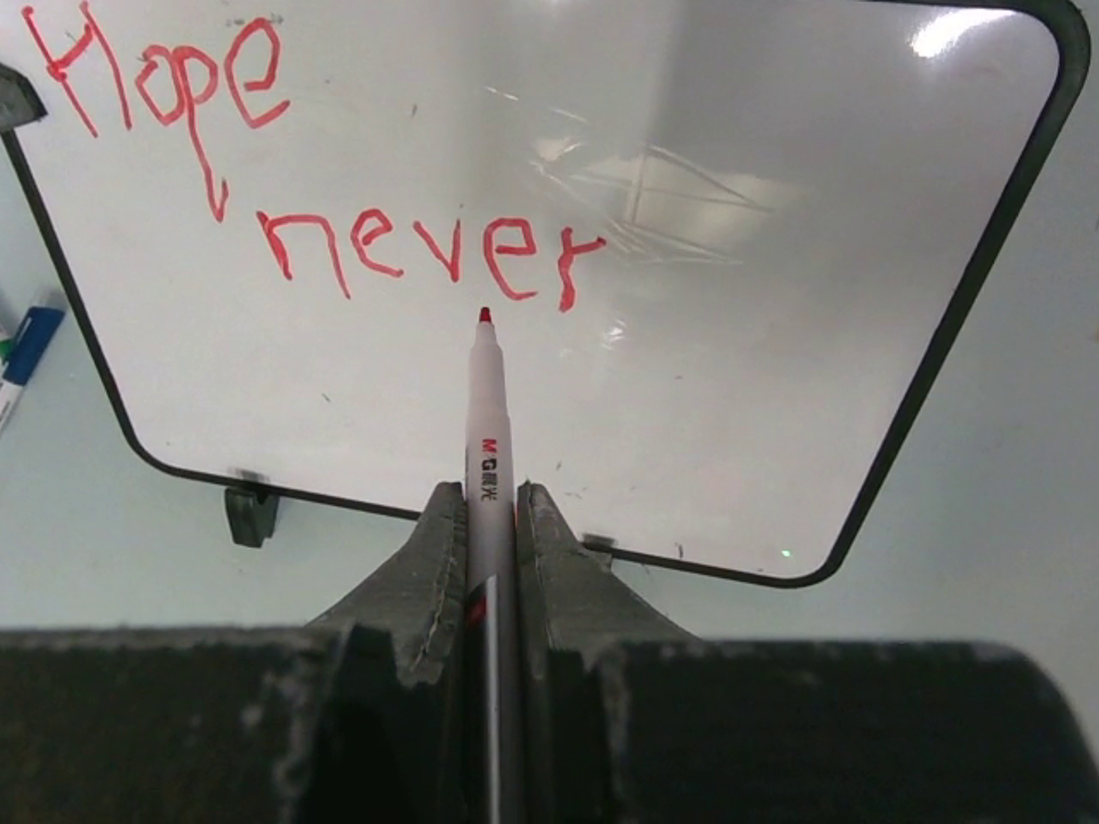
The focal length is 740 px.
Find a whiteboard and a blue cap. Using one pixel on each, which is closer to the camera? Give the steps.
Whiteboard: at (710, 172), depth ≈ 19.9 cm
Blue cap: at (42, 318), depth ≈ 36.5 cm
Comparison: 19.9 < 36.5
Closer: whiteboard
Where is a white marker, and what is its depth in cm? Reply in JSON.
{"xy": [486, 436], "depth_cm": 15.0}
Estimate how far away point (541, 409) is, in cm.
26.5
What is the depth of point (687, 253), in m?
0.215
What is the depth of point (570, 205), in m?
0.214
